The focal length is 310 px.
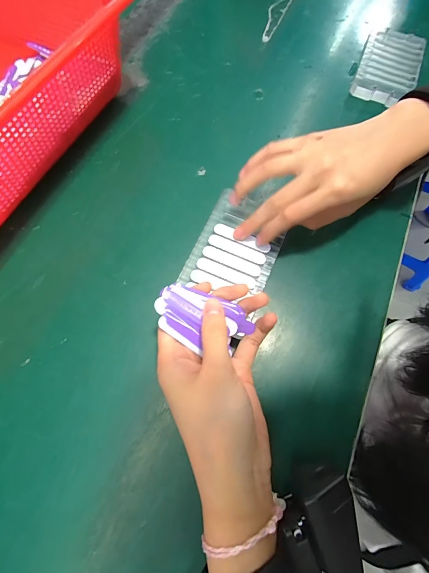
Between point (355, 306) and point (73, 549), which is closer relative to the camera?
point (73, 549)

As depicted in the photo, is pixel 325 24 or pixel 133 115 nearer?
pixel 133 115

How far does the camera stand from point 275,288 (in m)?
0.27

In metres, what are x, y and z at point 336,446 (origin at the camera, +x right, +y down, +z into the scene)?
(0.087, 0.113, 0.223)

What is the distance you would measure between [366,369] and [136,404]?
0.592 feet

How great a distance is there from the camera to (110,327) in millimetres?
250

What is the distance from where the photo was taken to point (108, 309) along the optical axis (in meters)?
0.26

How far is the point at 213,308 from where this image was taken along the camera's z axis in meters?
0.20

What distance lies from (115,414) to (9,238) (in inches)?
6.94

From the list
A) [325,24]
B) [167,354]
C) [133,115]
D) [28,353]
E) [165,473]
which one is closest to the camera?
[167,354]

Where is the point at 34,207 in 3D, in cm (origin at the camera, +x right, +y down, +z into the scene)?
(-16.3, -7.2, 28.7)

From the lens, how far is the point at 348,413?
0.23 m

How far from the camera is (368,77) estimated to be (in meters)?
0.35

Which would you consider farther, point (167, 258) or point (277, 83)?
point (277, 83)

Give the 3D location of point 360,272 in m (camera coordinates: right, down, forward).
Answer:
(0.132, -0.013, 0.274)

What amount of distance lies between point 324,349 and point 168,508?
158mm

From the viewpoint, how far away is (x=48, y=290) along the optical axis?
259mm

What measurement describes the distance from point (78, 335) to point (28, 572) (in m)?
0.14

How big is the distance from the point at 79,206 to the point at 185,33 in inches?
11.07

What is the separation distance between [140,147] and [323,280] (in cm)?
22.3

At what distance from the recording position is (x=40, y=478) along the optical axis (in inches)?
8.64

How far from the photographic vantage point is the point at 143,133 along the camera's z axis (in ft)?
1.06

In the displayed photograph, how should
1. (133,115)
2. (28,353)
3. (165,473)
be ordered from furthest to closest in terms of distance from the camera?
1. (133,115)
2. (28,353)
3. (165,473)
